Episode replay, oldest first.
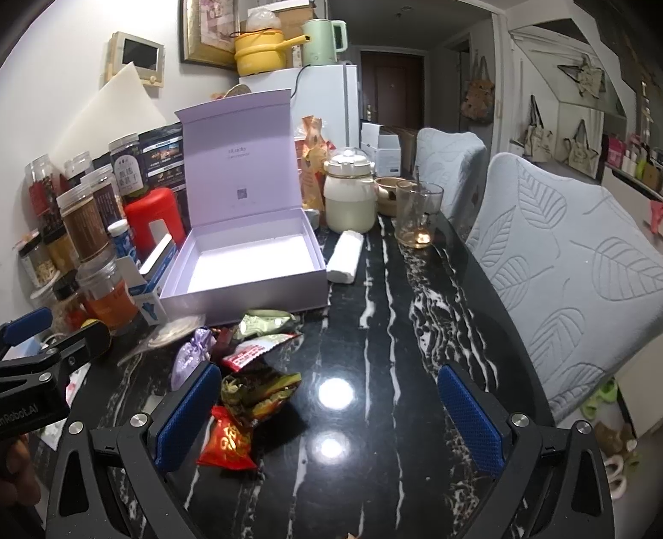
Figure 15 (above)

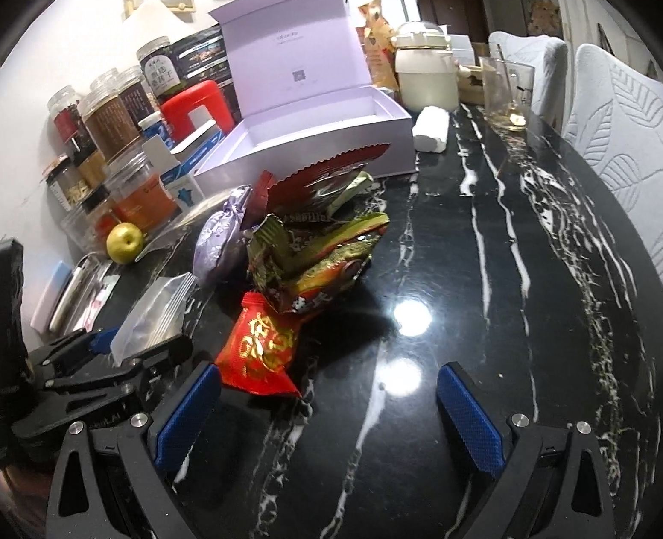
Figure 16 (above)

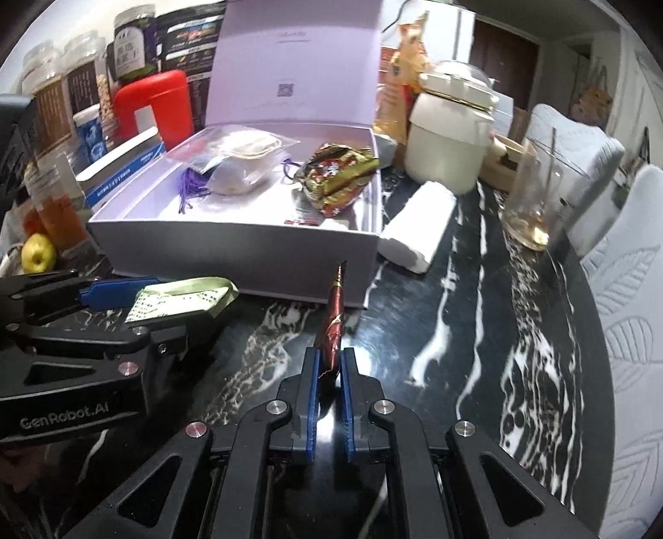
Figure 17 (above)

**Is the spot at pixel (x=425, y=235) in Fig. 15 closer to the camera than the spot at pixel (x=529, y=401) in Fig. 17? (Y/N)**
N

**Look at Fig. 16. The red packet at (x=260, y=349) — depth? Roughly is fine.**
Around 11 centimeters

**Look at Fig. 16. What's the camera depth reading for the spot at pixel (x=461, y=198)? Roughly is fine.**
Around 20 centimeters

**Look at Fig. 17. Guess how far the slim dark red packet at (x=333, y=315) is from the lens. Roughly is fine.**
Around 12 centimeters

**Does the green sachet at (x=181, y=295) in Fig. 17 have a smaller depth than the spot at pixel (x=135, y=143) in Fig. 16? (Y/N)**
Y

